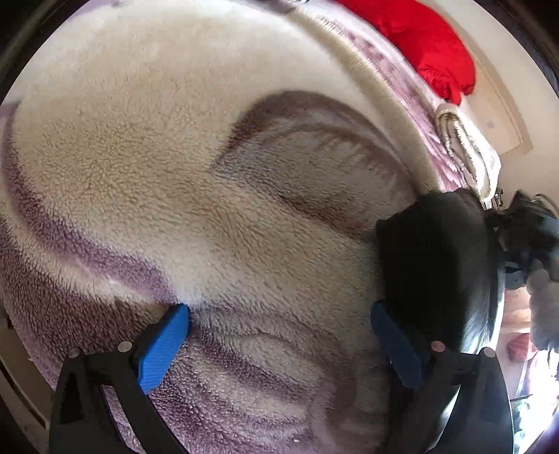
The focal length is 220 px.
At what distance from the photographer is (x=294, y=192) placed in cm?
13.3

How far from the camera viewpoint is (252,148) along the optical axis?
0.126 meters

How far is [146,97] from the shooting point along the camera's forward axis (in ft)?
0.326

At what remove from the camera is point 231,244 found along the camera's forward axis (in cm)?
11.0

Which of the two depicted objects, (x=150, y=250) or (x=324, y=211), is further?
(x=324, y=211)

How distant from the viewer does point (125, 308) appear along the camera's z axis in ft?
0.261

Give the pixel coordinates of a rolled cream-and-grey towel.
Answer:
(468, 150)

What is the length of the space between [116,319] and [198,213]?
7.0cm

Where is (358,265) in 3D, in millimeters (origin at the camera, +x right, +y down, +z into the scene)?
(54, 21, 142)

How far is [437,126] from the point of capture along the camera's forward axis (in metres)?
0.351

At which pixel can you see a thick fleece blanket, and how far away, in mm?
(195, 167), 108 mm

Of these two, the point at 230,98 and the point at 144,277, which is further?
the point at 230,98

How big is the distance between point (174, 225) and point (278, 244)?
5.7 cm

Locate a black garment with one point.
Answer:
[437,251]

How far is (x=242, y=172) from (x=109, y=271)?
0.299 feet

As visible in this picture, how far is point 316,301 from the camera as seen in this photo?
0.123 metres

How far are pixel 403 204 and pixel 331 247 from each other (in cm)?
10.3

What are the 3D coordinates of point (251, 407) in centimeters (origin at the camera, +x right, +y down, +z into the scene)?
(-1.7, 9.8, 9.4)

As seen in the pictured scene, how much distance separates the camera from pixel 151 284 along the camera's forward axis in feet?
0.289

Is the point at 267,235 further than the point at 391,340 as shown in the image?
Yes
